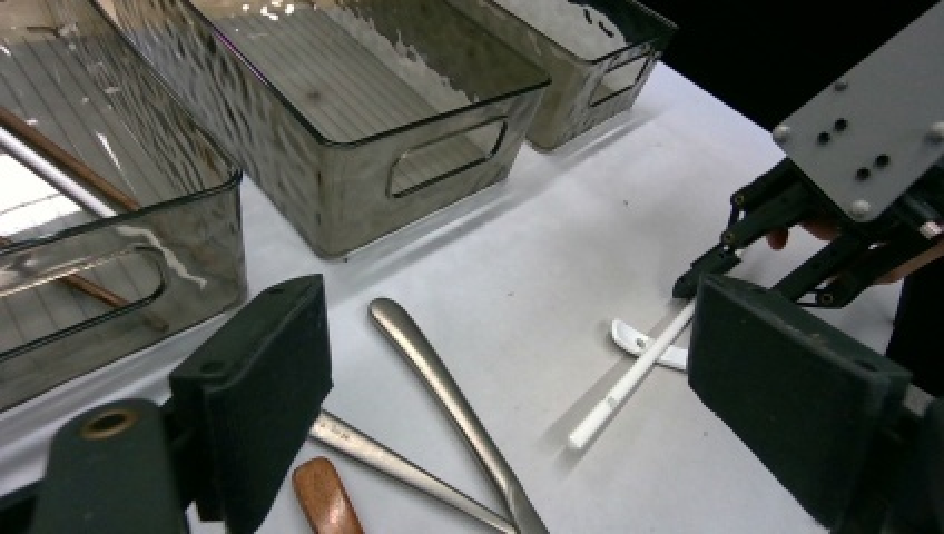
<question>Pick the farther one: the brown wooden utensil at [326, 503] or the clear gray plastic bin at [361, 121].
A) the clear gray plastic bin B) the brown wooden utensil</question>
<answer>A)</answer>
